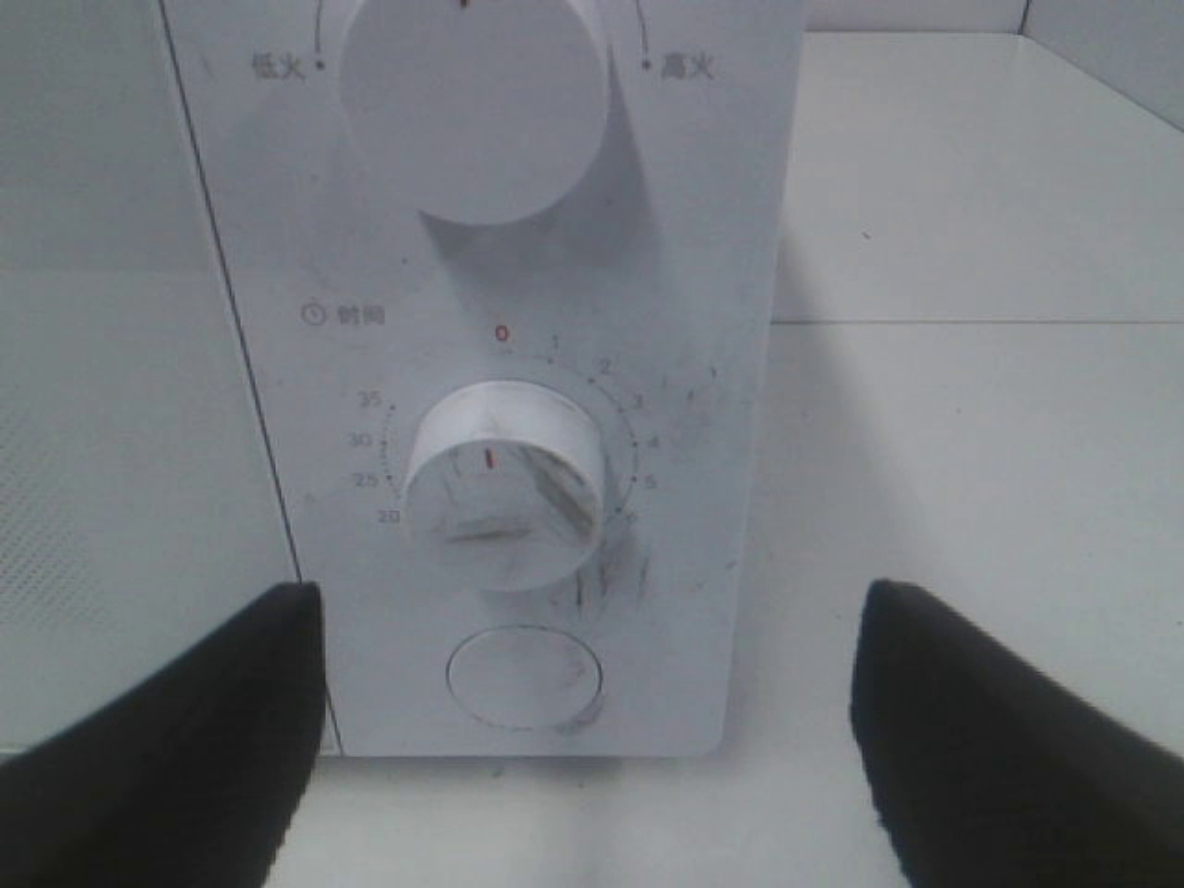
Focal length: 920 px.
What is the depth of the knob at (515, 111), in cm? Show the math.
Actual size ≈ 3.5 cm
Endpoints: (346, 111), (607, 111)
Apparent size = 607 - 346 = 261 px
Distance from the camera = focal length * actual size / apparent size = 920 * 3.5 / 261 = 12.3 cm
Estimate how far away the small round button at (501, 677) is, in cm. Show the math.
Actual size ≈ 3.5 cm
Endpoints: (448, 677), (600, 677)
Apparent size = 600 - 448 = 152 px
Distance from the camera = focal length * actual size / apparent size = 920 * 3.5 / 152 = 21.2 cm
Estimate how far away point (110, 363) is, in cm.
16.9
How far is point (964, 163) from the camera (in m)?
0.630
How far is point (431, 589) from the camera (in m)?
0.197
